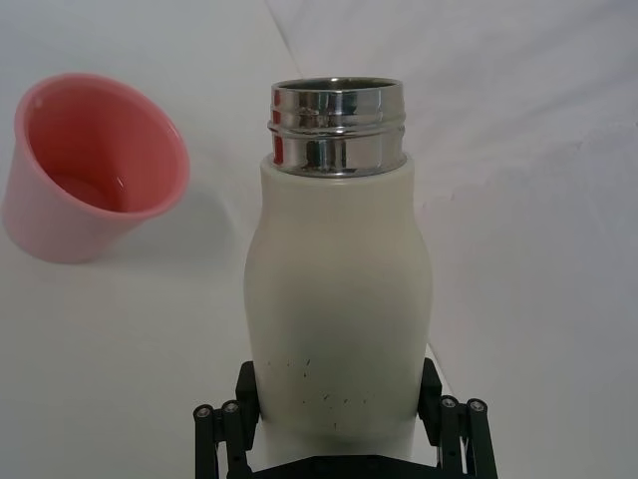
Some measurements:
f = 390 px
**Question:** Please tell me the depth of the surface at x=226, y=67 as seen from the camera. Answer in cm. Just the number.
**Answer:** 36.5

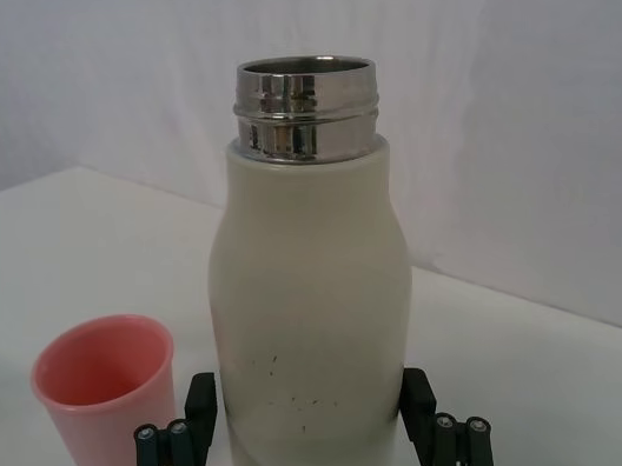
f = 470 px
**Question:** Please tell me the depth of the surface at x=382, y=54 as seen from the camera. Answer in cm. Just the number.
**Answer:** 38.7

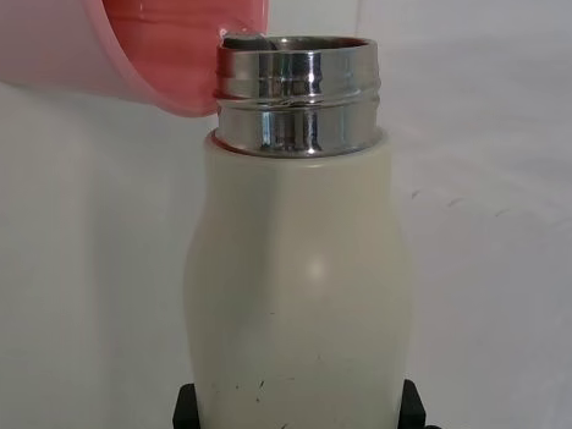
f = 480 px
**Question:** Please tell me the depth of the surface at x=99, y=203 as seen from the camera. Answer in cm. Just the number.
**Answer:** 20.7

